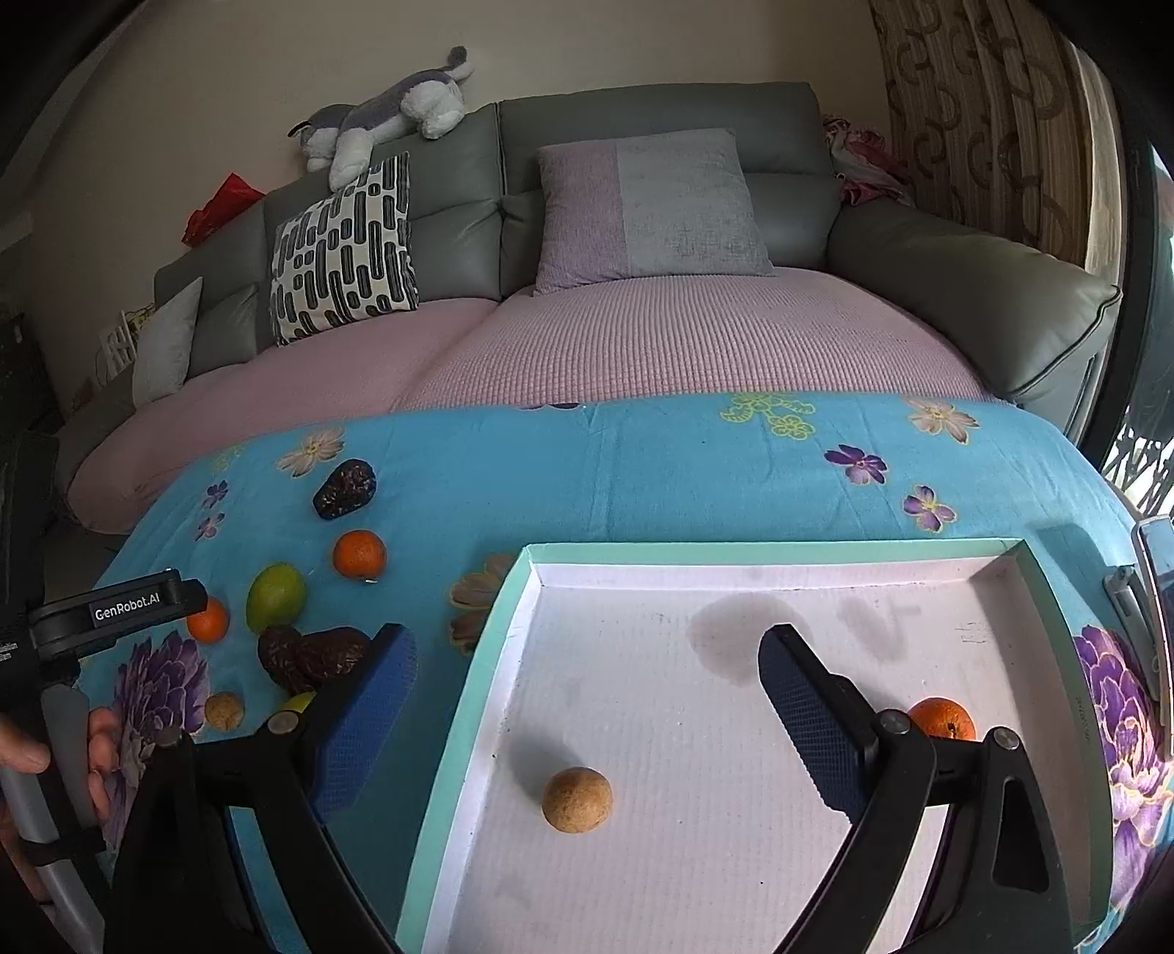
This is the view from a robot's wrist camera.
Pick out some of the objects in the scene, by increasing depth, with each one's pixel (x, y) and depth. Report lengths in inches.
- round brown longan: [575, 800], 5.3 in
- white cardboard tray: [636, 665], 7.8 in
- green lime: [277, 596], 9.2 in
- dark dried date: [351, 485], 12.1 in
- gray throw pillow: [676, 202], 24.3 in
- black and white pillow: [345, 259], 28.7 in
- gray throw pillow: [225, 334], 38.0 in

